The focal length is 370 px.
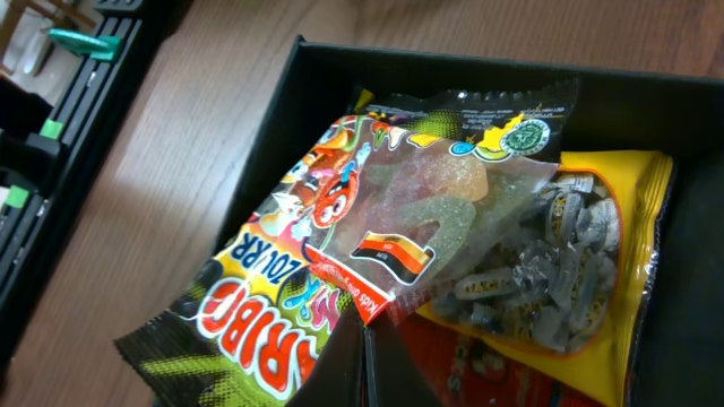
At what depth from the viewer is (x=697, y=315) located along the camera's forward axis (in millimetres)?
127

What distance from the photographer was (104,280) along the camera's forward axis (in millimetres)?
278

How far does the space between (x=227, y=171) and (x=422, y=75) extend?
167 millimetres

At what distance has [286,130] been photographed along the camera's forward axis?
17.9cm

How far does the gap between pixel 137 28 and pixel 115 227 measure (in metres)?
0.176

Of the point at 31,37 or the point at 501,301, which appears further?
the point at 31,37

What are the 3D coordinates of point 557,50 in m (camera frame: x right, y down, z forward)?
(0.117, -0.089, 0.215)

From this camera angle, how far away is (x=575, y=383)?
0.153 m

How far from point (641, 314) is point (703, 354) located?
2.8 centimetres

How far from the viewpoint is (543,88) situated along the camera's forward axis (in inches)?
5.58

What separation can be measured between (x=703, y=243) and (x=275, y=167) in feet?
0.572

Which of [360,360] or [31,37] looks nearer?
[360,360]

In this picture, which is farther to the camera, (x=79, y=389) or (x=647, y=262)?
(x=79, y=389)

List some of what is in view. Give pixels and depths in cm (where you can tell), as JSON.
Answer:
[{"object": "yellow candy bag", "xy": [587, 260], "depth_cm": 15.4}, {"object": "dark box wall", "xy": [260, 147], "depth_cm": 16.7}, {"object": "Haribo bag", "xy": [327, 236]}]

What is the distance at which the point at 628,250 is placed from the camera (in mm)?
153

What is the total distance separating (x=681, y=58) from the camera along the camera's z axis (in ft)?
0.631

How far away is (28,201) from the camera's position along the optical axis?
301 millimetres

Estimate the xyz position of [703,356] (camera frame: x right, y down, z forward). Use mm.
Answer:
(115, 52, 122)
